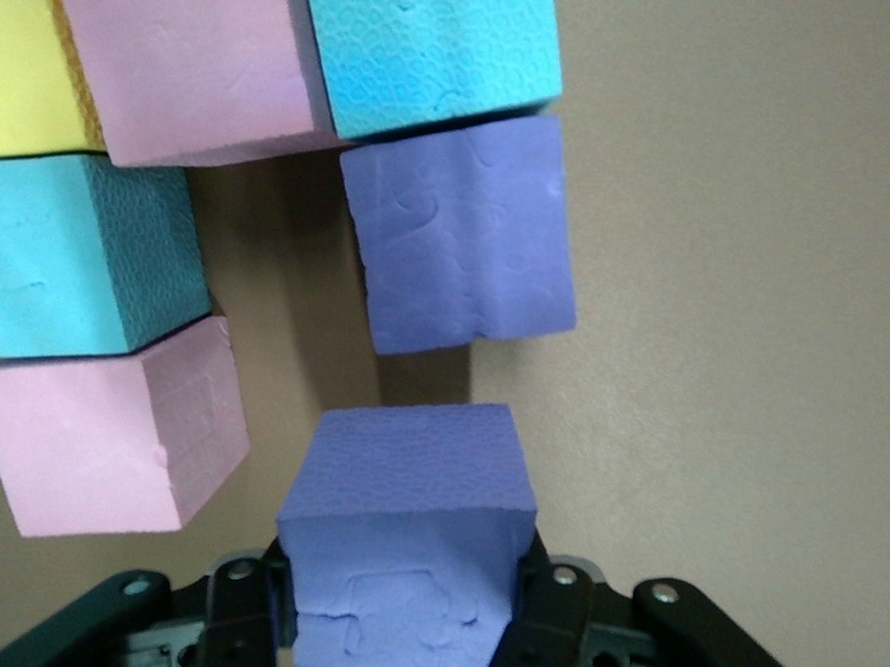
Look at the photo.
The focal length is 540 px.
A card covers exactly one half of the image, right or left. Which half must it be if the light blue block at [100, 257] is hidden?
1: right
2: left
2
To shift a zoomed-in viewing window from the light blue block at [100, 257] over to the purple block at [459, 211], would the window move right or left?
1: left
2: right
2
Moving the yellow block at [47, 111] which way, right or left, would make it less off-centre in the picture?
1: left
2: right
2
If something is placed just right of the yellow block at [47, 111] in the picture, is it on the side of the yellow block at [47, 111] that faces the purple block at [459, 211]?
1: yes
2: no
1
